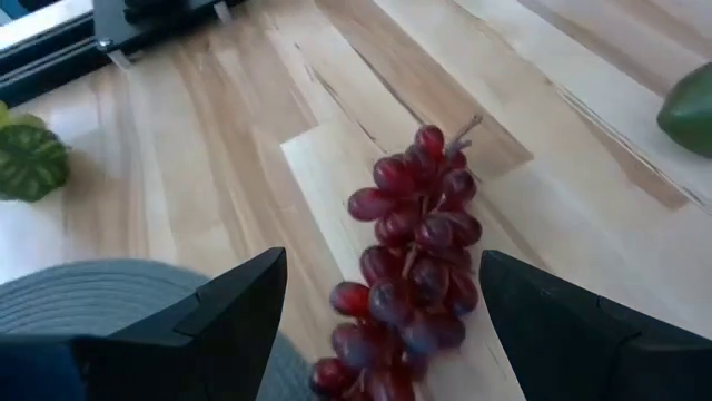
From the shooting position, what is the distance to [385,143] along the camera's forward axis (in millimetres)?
236

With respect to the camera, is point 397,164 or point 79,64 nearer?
point 397,164

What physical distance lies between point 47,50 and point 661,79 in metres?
0.53

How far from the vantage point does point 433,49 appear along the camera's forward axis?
27.2 centimetres

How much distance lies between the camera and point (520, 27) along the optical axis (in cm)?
26.6

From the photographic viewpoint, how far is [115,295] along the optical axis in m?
0.21

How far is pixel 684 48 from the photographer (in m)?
0.23

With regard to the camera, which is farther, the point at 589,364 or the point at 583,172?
the point at 583,172

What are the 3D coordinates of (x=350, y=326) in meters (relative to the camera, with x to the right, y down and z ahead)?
(-0.003, 0.054, 0.157)

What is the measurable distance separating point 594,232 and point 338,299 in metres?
0.13

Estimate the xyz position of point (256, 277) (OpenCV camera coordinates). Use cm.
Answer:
(-2.3, 1.7, 8.1)

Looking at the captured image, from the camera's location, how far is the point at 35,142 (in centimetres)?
24.9

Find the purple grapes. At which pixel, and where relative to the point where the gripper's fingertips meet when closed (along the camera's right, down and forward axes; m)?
[414,262], offset (0.014, 0.006, 0.048)

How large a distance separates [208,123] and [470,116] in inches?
7.63

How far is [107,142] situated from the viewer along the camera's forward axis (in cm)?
29.0

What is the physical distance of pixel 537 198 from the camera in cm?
19.7

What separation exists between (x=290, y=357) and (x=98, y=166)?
221 mm

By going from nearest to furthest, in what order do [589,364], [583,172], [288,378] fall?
[589,364], [288,378], [583,172]
